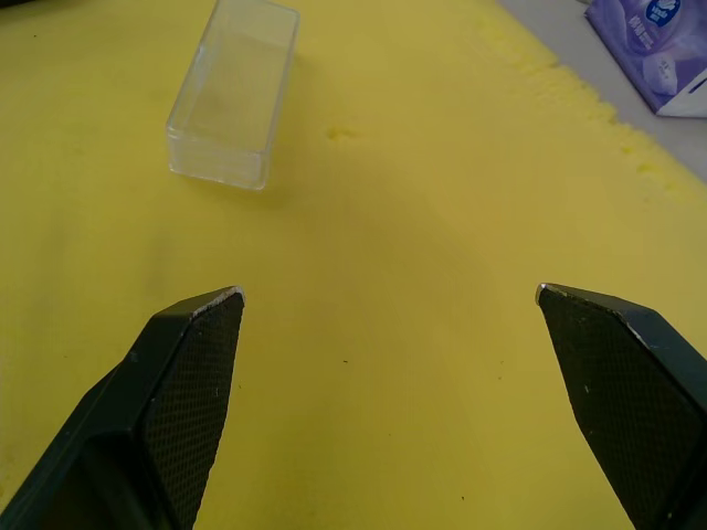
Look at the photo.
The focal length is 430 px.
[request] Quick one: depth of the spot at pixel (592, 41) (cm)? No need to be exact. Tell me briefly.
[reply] 34 cm from the camera.
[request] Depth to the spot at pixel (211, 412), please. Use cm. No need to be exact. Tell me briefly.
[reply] Depth: 8 cm.
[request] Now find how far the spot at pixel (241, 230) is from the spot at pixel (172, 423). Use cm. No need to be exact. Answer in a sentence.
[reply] I get 10 cm.
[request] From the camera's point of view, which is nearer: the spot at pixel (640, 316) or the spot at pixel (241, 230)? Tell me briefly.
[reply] Going with the spot at pixel (640, 316).
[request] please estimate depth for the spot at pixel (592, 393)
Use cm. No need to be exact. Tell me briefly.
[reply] About 8 cm from the camera.
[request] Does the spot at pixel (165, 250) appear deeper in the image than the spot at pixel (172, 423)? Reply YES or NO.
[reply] YES
